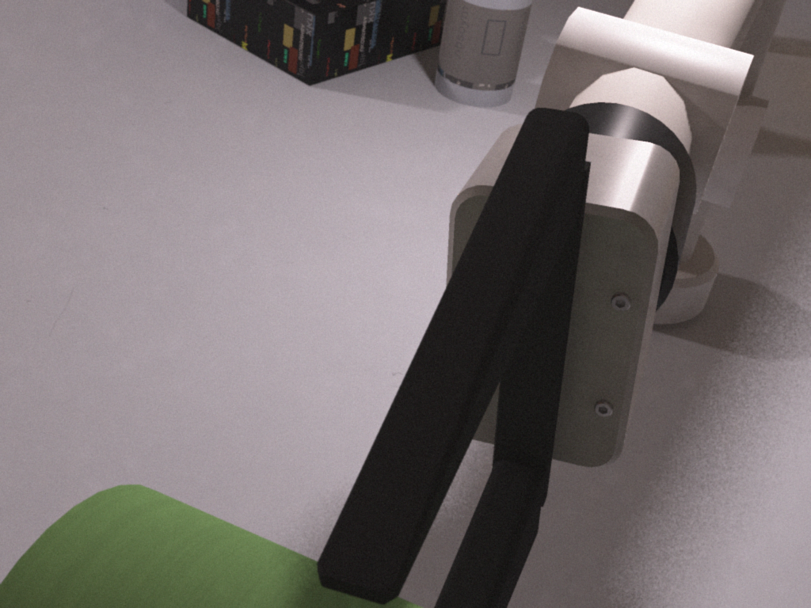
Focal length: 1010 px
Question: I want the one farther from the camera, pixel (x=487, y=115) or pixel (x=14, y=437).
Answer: pixel (x=487, y=115)

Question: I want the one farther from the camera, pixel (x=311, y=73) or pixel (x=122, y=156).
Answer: pixel (x=311, y=73)

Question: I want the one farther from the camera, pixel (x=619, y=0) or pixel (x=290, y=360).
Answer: pixel (x=619, y=0)

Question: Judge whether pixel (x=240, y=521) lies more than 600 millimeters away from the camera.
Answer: no

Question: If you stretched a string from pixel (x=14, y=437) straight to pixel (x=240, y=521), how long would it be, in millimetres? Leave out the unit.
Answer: 117

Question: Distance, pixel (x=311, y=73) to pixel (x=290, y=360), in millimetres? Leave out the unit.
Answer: 343

